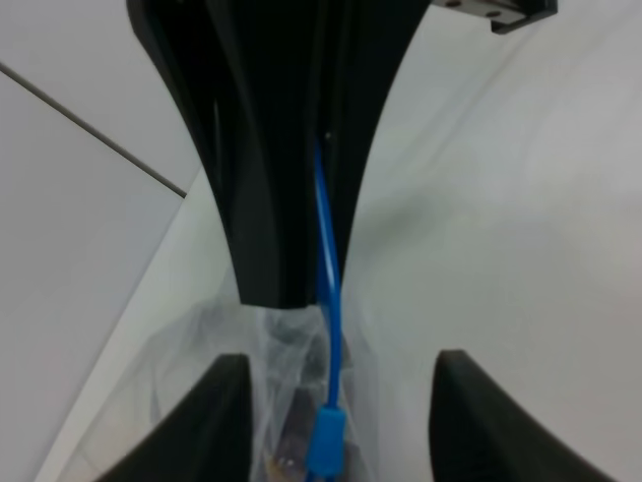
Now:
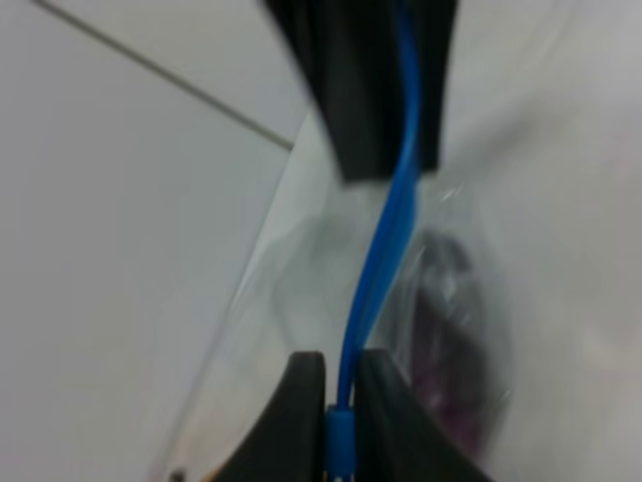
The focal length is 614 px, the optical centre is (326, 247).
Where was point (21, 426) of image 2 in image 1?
out of view
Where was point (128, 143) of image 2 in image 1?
out of view
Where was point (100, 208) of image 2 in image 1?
out of view
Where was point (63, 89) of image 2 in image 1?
out of view
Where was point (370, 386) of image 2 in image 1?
on the gripper
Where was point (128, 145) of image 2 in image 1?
out of view
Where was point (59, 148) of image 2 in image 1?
out of view
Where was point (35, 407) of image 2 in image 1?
out of view
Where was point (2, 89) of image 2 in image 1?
out of view
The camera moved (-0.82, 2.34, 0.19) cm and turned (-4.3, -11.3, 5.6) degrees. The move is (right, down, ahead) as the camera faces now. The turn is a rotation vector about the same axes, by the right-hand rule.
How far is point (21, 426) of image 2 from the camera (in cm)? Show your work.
Same point in image 1: out of view, so can't triangulate
Estimated depth ≈ 45.3 cm
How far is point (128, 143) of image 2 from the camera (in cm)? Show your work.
Same point in image 1: out of view, so can't triangulate
Estimated depth ≈ 54.2 cm
